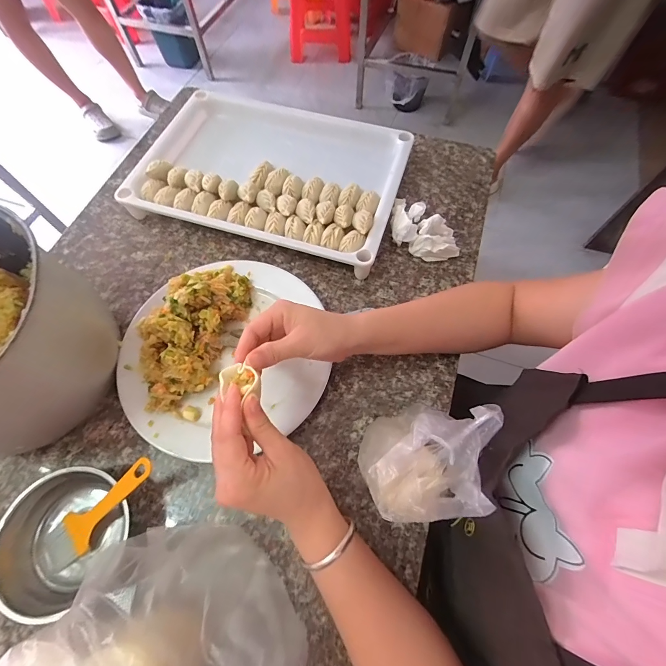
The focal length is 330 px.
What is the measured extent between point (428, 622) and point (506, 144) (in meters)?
1.692

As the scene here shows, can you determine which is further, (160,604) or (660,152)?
(660,152)

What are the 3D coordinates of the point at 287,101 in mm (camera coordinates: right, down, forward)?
(-253, -1289, 1850)

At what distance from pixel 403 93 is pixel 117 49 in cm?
131.9

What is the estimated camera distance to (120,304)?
44.6 centimetres

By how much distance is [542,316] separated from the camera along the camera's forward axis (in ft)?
1.100

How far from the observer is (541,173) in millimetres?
1452

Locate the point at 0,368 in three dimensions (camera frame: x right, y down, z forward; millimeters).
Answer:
(-255, 27, 255)

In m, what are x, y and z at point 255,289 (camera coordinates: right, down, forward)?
(-0.103, -0.058, 0.441)

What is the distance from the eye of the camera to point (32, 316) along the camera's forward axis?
273 millimetres

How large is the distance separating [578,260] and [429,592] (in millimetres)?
1413

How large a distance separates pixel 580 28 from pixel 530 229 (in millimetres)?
657

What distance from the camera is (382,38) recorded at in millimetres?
1914

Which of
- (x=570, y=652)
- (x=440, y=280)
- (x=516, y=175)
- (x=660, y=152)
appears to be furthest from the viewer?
(x=516, y=175)

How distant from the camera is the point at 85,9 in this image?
135.7cm

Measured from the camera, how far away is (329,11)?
6.376 feet

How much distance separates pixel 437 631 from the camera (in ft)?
0.907

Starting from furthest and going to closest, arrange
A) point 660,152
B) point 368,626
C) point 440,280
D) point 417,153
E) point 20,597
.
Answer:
point 660,152, point 417,153, point 440,280, point 20,597, point 368,626

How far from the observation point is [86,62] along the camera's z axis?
1711 millimetres

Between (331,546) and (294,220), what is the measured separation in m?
0.380

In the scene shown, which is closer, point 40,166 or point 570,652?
point 570,652

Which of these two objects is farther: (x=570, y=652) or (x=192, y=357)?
(x=192, y=357)

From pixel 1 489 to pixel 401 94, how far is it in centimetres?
196.3
